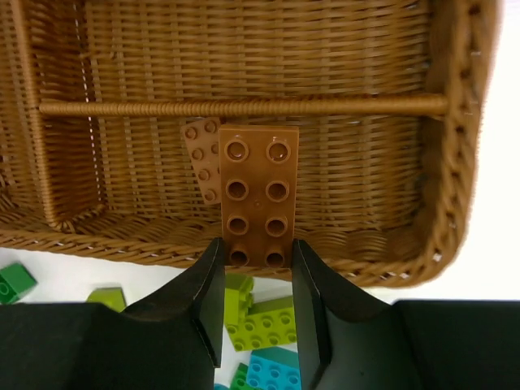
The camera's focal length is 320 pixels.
Exceeds 2.7 inches in width: the orange-brown lego at column 258, row 154? Return JSON.
Answer: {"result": false}
How long would the orange-brown lego at column 258, row 154 be if I held it up to a ruler? (Unit: inches) Return JSON.
Answer: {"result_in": 2.4}
How long would a straight line from the lime green brick at column 270, row 325 to the orange-brown lego at column 258, row 154 be? (Unit: inches) Return JSON.
Answer: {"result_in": 6.9}
Estimate the distance between the camera and the lime green brick at column 270, row 325. (Unit: inches) Return JSON.
Answer: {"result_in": 10.1}
What is the distance between the camera and the orange-brown lego at column 258, row 154? (Unit: inches) Return JSON.
Answer: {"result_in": 5.0}
